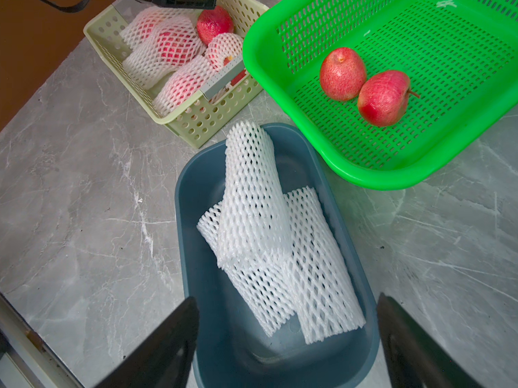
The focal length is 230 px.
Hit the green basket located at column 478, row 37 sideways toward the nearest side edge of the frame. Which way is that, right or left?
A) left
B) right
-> B
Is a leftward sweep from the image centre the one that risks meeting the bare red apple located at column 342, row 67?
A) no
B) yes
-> A
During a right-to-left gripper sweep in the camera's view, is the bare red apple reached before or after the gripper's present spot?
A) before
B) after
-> A
